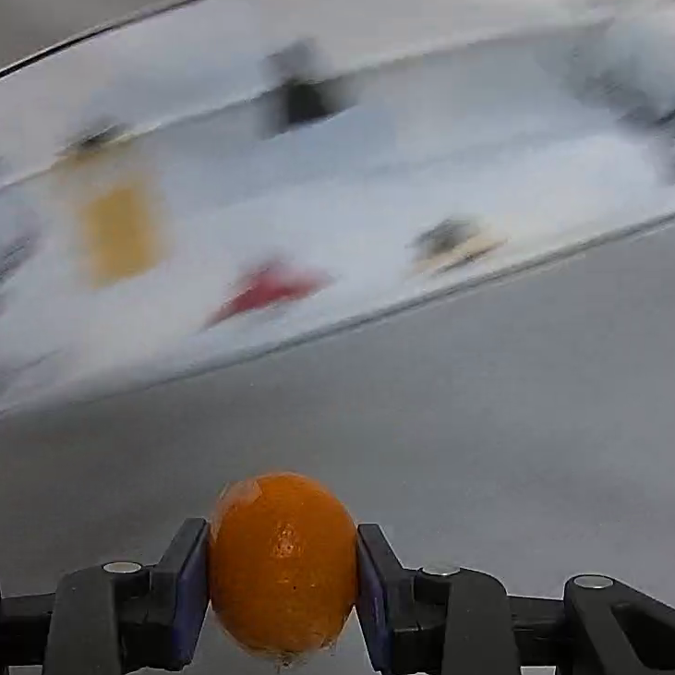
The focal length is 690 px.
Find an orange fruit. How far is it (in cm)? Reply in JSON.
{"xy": [282, 542], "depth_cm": 12.0}
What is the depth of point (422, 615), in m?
0.095
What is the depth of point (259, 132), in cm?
49.0
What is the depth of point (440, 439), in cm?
32.8
